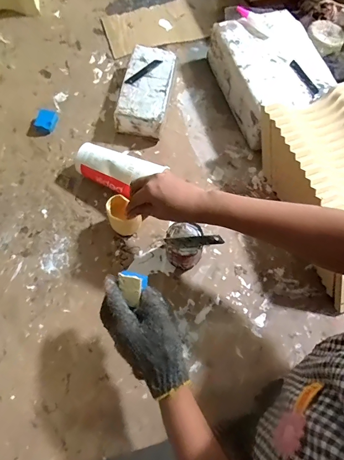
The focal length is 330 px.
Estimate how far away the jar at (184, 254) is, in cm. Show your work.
Opposite edges: (184, 222), (184, 271)
Physical size ~ 8.5 cm
Apparent size = 271 - 222 = 49 px
Distance from the camera = focal length * physical size / apparent size = 330 * 8.5 / 49 = 57.2 cm
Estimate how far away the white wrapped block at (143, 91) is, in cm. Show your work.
Opposite edges: (155, 47), (134, 135)
Physical size ~ 19.7 cm
Apparent size = sqrt((155 - 134)**2 + (135 - 47)**2) = 90 px
Distance from the camera = focal length * physical size / apparent size = 330 * 19.7 / 90 = 72.2 cm
